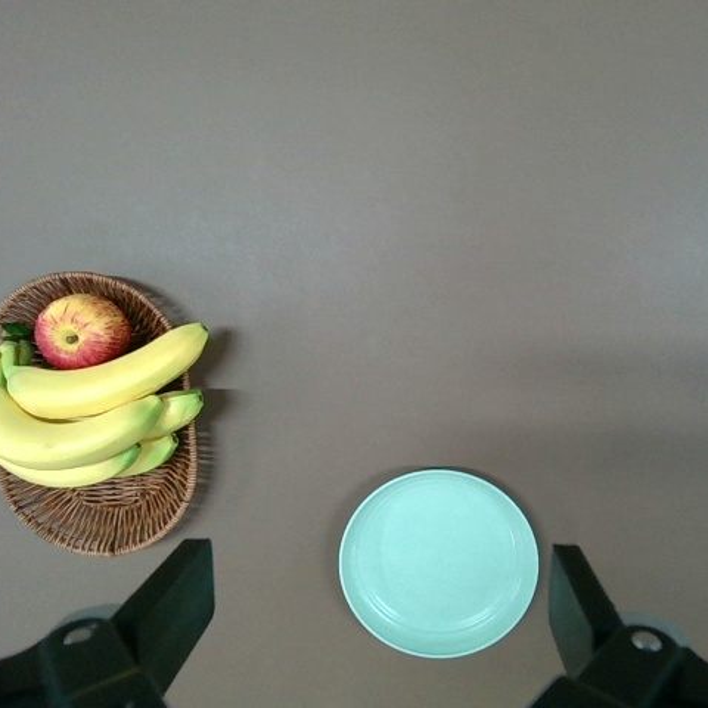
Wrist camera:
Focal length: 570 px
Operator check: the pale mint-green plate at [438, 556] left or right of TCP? Right
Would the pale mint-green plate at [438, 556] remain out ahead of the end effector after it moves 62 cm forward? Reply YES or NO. NO
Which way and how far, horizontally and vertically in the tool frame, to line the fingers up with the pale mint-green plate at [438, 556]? 3.0 cm to the right / 17.7 cm down
